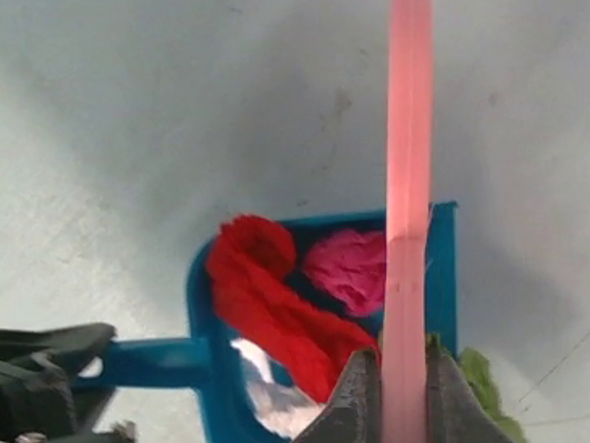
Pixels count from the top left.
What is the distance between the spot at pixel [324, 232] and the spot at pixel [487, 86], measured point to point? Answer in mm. Approximately 108 mm
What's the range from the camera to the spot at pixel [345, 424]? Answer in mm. Approximately 101 mm
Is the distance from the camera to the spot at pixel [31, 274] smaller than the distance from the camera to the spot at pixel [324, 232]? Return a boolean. False
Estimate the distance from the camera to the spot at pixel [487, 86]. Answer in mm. Approximately 322 mm
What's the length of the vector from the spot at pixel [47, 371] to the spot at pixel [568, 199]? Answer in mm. Approximately 238 mm
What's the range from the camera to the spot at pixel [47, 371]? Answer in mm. Approximately 205 mm
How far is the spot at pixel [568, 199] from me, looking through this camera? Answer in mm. Approximately 323 mm
